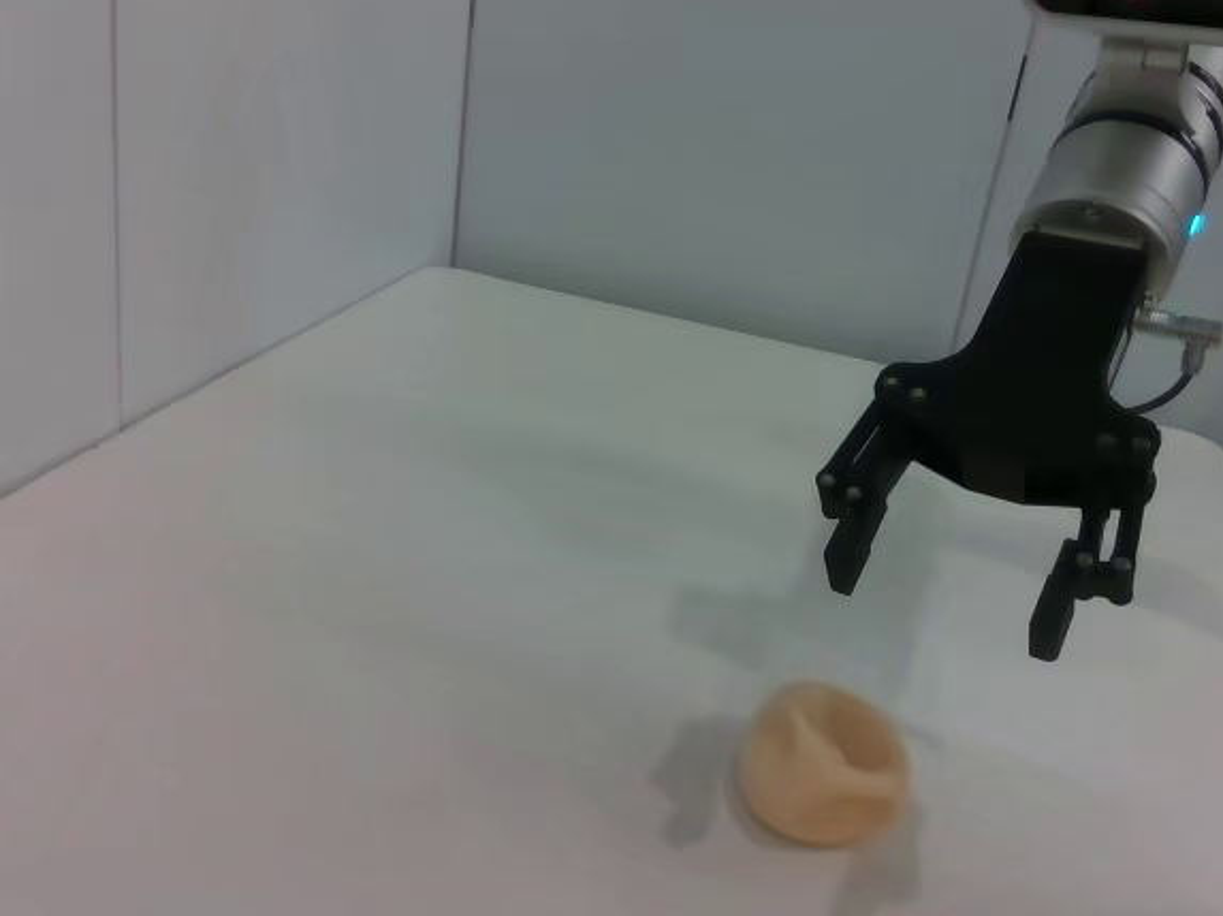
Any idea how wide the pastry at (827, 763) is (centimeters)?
About 6 centimeters, judging by the image.
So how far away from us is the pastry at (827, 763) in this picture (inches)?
It's 18 inches away.
